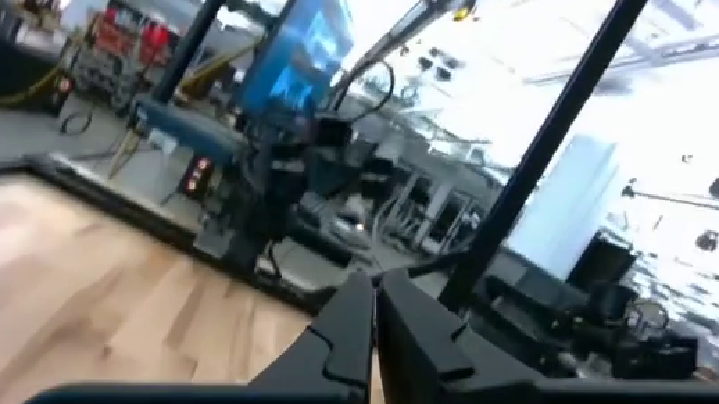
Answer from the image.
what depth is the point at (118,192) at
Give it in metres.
It's roughly 0.78 m from the lens.
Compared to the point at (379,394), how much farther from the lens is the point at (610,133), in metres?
Roughly 3.61 m farther from the camera.
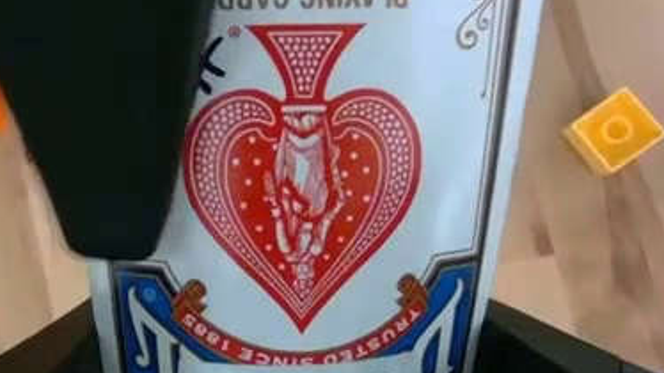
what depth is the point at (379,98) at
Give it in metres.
It's roughly 0.08 m from the lens.
